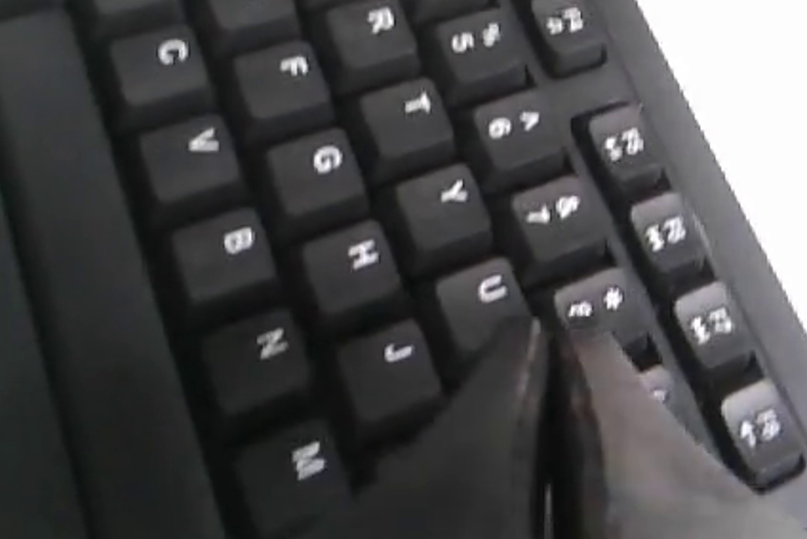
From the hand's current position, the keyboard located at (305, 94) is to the left.
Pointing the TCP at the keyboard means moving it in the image up.
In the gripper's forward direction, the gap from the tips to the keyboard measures 6.9 cm.
